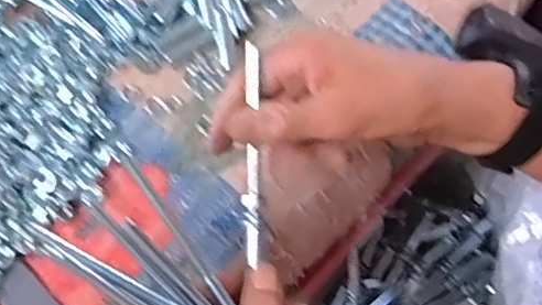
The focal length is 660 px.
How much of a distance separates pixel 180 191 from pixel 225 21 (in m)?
0.13

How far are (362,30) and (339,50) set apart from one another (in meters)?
0.13

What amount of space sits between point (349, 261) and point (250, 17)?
0.22 m

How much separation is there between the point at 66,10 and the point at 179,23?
0.09 meters

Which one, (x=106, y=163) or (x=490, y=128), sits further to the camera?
(x=106, y=163)

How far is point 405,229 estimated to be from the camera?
644mm

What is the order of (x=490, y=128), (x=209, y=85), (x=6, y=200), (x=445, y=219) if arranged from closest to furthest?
(x=490, y=128), (x=6, y=200), (x=209, y=85), (x=445, y=219)

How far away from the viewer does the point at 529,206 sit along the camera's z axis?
0.50 meters

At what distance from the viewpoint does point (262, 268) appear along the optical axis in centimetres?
35.6

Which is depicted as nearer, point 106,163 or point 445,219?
point 106,163

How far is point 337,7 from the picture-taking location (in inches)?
19.37

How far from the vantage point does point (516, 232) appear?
49.3 centimetres

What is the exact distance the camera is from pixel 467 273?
59.7 centimetres

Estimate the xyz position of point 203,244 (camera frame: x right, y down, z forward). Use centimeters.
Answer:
(-4.2, 5.8, 41.0)

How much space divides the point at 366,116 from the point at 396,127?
0.02m

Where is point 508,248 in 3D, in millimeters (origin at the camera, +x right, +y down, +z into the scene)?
(176, 71, 494)

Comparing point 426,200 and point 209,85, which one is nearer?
point 209,85

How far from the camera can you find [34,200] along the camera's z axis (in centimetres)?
42.2

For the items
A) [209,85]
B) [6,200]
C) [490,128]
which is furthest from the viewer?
[209,85]

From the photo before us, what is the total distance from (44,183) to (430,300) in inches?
13.37

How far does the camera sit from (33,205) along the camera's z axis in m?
0.42

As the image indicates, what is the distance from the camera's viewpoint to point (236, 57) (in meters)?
0.47

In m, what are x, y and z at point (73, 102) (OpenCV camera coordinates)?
(-0.140, -0.035, 0.461)
